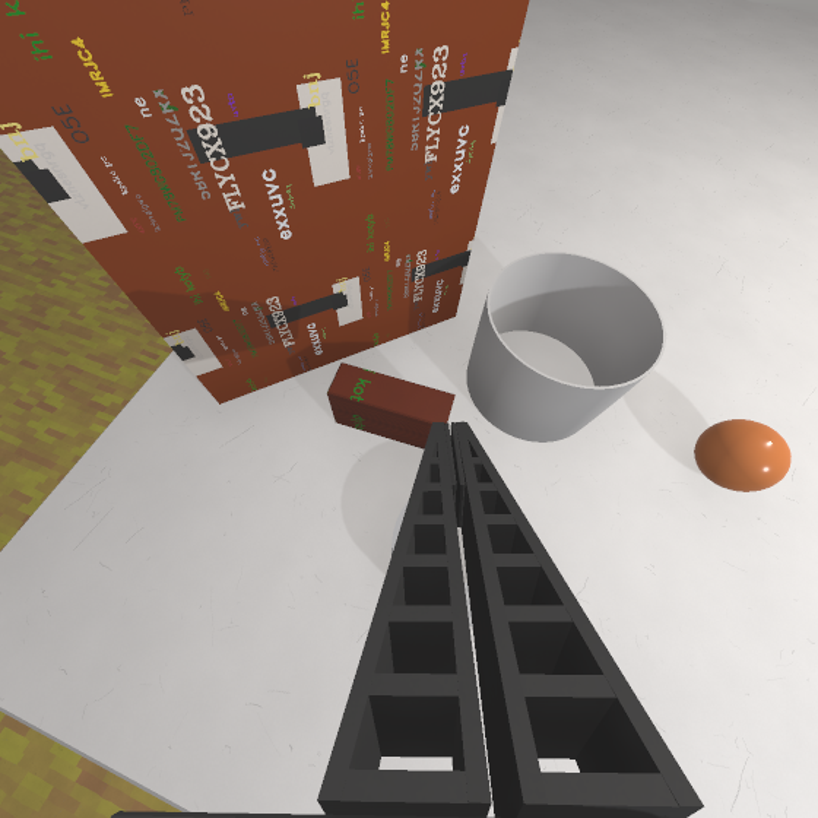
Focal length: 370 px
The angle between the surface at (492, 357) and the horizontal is 89 degrees.
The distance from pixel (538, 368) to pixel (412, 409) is 10.6cm.
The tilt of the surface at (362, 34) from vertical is 0 degrees.
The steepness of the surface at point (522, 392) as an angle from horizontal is 89 degrees.
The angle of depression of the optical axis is 62 degrees.
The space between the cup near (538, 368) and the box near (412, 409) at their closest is 2.2cm.
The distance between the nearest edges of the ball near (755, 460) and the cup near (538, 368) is 5.3cm.
